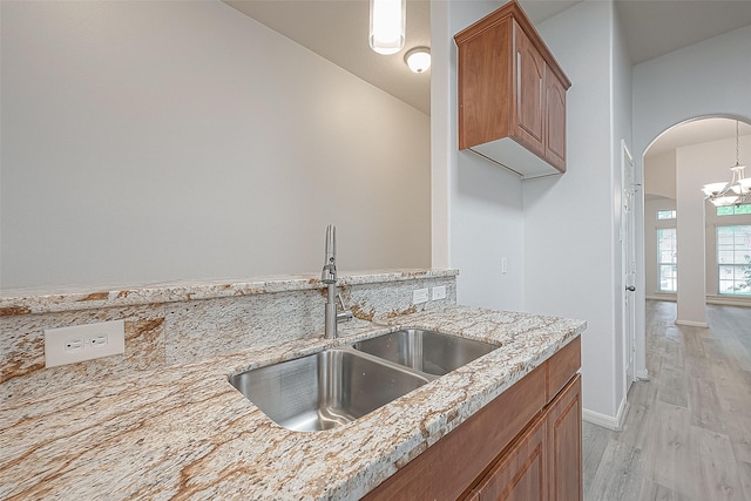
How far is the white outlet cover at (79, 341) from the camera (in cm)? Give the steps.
Edge pixels: (44, 349), (124, 338)
Actual size: about 18.7 cm
Size in the image = sqrt((124 - 44)^2 + (349 - 338)^2) = 81 px
Focal length: about 310 px
Depth = focal length * actual size / size in the image = 310 * 18.7 / 81 = 71.6 cm
